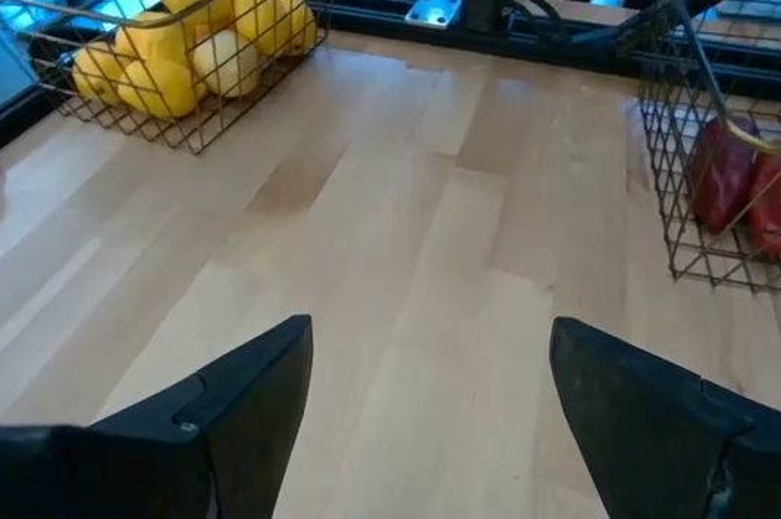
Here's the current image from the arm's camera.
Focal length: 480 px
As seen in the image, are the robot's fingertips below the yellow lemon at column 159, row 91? Yes.
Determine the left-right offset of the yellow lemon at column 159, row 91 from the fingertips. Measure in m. Estimate: 0.195 m left.
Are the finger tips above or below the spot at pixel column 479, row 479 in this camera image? The finger tips appear above the spot at pixel column 479, row 479 in the camera image.
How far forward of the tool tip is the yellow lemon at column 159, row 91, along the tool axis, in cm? 30.5 cm in the pointing direction.
